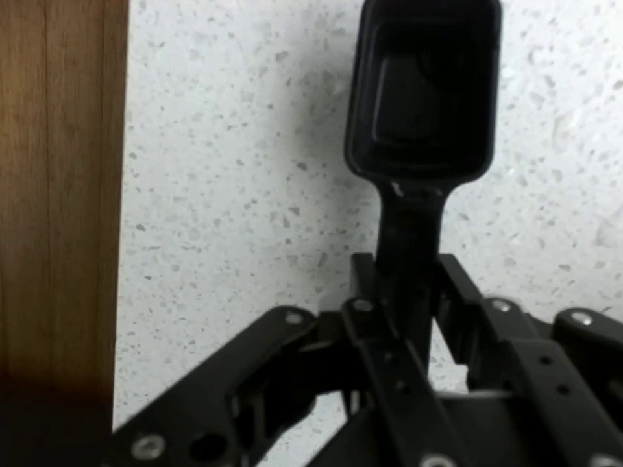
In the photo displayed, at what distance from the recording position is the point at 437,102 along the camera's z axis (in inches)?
5.59

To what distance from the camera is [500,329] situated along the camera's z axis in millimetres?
114

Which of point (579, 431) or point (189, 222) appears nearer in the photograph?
point (579, 431)

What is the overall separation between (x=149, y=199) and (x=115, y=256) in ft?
3.88

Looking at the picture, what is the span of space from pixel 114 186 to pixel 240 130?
1.15 metres

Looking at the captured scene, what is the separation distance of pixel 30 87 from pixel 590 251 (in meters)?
1.32

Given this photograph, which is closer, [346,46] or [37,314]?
[346,46]

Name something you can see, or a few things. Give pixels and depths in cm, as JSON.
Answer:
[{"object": "black measuring cup", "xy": [422, 110], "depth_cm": 14.3}]

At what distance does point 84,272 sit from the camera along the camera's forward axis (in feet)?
4.26

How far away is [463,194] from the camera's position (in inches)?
6.70

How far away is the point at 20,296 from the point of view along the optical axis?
1.34 m

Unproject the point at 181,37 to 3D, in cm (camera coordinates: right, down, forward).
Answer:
(-4.5, -6.8, 16.7)

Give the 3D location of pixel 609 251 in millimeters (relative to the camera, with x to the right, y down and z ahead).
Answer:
(106, 6, 169)

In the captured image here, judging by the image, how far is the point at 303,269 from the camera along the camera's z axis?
187 millimetres

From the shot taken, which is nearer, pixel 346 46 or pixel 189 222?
pixel 346 46

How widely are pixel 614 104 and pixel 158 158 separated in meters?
0.16

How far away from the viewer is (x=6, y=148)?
4.015ft

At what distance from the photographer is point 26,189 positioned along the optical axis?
49.15 inches
